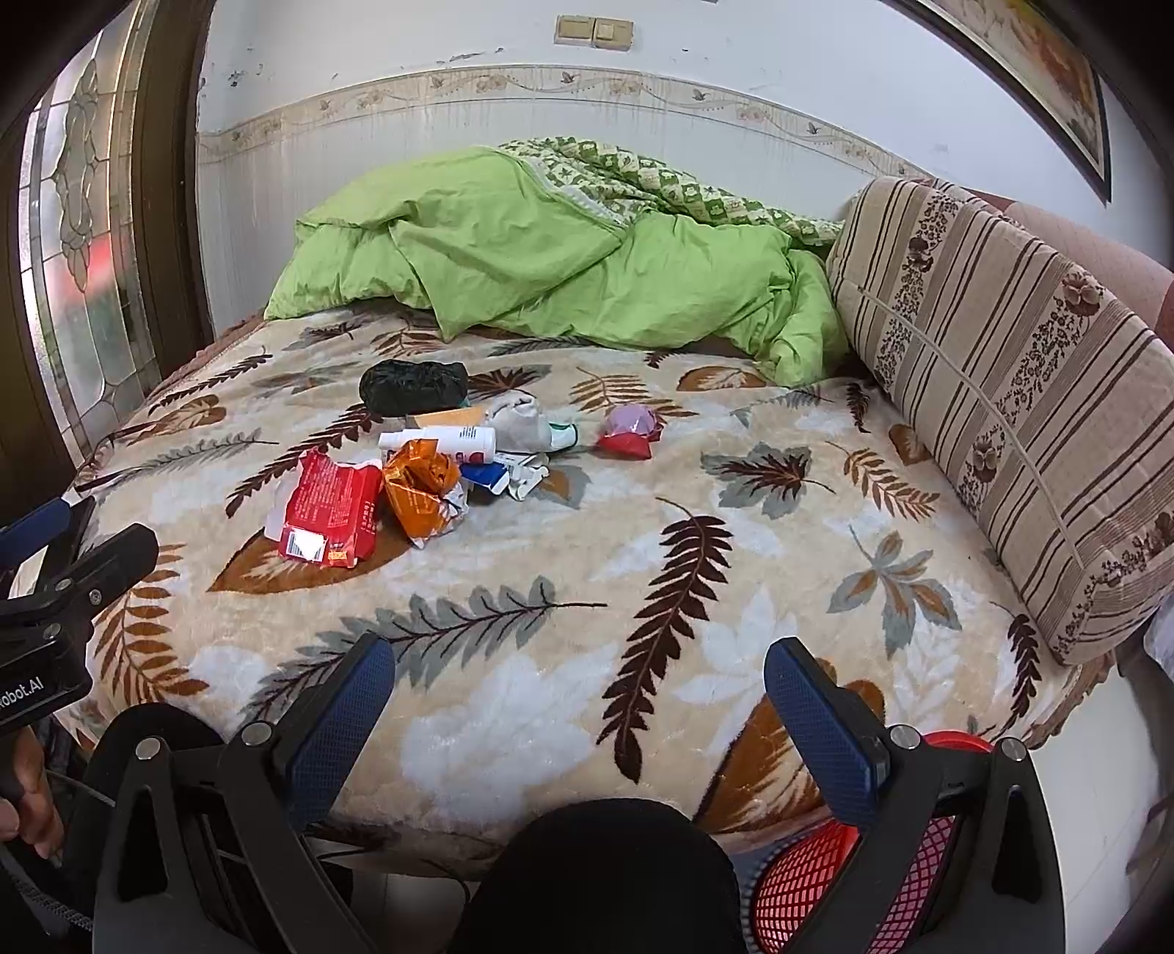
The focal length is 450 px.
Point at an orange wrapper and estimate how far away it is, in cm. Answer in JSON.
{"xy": [422, 481], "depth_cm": 30.4}
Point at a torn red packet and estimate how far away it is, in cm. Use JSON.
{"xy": [328, 525], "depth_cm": 29.4}
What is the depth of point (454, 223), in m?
0.600
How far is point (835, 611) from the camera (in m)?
0.300
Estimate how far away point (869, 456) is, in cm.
50.6
